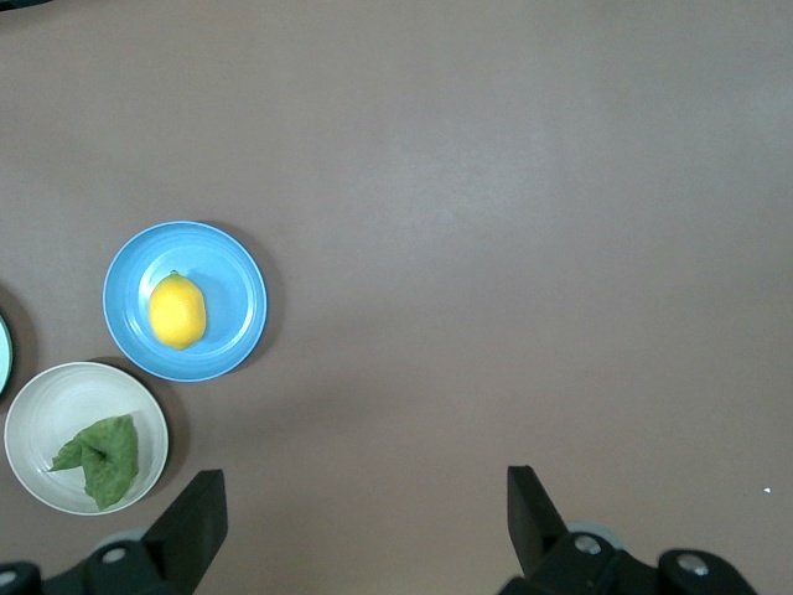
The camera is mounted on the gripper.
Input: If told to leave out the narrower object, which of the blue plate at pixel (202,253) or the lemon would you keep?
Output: the blue plate
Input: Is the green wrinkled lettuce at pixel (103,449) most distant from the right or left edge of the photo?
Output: right
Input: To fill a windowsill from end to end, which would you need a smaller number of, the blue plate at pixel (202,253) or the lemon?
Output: the blue plate
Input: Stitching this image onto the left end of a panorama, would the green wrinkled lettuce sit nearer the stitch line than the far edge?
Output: no
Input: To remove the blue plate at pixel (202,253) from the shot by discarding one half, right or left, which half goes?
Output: left
